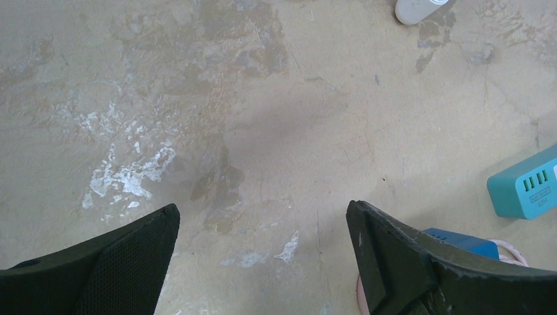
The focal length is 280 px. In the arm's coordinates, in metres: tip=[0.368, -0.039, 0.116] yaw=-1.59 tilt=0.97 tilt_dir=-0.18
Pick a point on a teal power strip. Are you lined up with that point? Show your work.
Teal power strip: pixel (523, 186)
Going straight down, the gripper lands at: (244, 199)
Error right in the image: about 0.292 m
Error up in the image: about 0.015 m
Image right, in the arm's axes = (cos(yaw), sin(yaw)) = (cos(-1.59), sin(-1.59)) = (-0.019, -1.000)
Image up, in the arm's axes = (-sin(yaw), cos(yaw)) = (1.000, -0.019)
Move = error right * image right + error up * image up = 0.292 * (-0.019, -1.000) + 0.015 * (1.000, -0.019) = (0.009, -0.292) m
Target = tip + move = (0.368, -0.039) + (0.009, -0.292) = (0.377, -0.331) m
Length of the move = sqrt(0.009^2 + (-0.292)^2) = 0.292 m
Lined up (within 0.02 m)? 0.292 >= 0.02, so no
